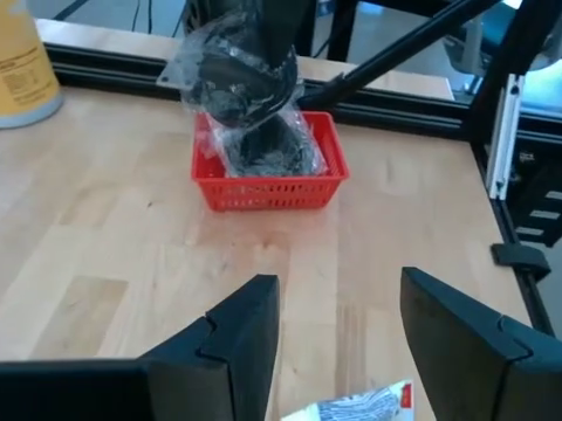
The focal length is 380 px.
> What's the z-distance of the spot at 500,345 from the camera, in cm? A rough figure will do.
The spot at 500,345 sits about 6 cm away.
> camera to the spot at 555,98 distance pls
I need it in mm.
It's about 2623 mm away.
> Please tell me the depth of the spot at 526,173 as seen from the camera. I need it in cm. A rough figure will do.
I'd say 55 cm.
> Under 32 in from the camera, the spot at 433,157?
Yes.
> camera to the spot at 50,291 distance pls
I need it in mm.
Approximately 333 mm.
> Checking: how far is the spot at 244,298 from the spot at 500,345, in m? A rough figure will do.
Around 0.05 m, point to point.
